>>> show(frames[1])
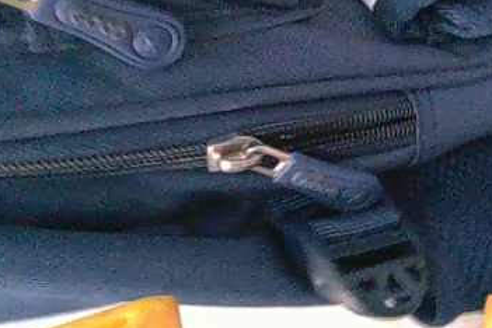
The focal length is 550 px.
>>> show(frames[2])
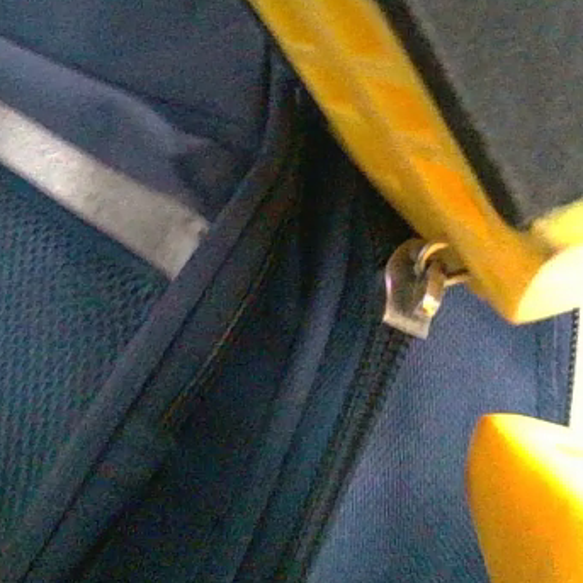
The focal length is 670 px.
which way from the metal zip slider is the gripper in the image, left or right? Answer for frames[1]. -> right
